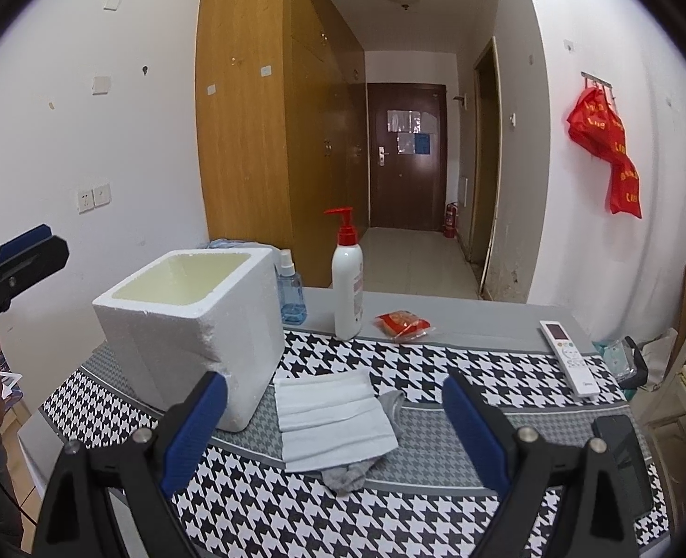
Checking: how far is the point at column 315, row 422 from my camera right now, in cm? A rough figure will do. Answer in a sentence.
The point at column 315, row 422 lies at roughly 28 centimeters from the camera.

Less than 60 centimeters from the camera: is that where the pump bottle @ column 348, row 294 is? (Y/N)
Y

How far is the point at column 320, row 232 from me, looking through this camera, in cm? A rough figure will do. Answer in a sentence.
From the look of it, the point at column 320, row 232 is 198 centimeters from the camera.

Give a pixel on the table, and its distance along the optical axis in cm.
column 473, row 342, 42 centimeters

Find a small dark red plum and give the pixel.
I'd need a view that shows the small dark red plum, and this one doesn't.

